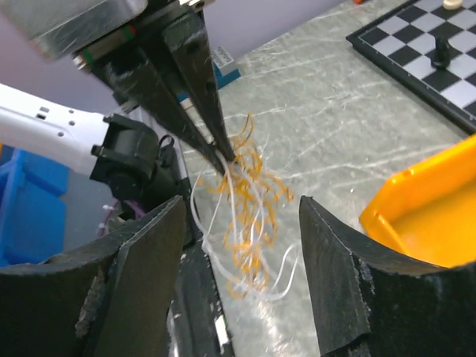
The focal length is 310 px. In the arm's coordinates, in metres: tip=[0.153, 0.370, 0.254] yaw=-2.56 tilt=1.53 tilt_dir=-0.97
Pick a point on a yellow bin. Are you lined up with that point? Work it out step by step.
Yellow bin: pixel (435, 212)
Spot straight below the gripper: (326, 311)
Error right in the image ~ 0.134 m
Error up in the image ~ 0.093 m
Image right, in the arm's axes = (cos(yaw), sin(yaw)) = (cos(-2.56), sin(-2.56)) = (-0.836, -0.549)
Image up, in the arm's axes = (-sin(yaw), cos(yaw)) = (0.549, -0.836)
Move = error right * image right + error up * image up = 0.134 * (-0.836, -0.549) + 0.093 * (0.549, -0.836) = (-0.061, -0.151) m
New position = tip + move = (0.153, 0.370) + (-0.061, -0.151) = (0.092, 0.219) m
Distance to move = sqrt((-0.061)**2 + (-0.151)**2) = 0.163 m
Lined up (within 0.02 m)? 0.163 >= 0.02, so no
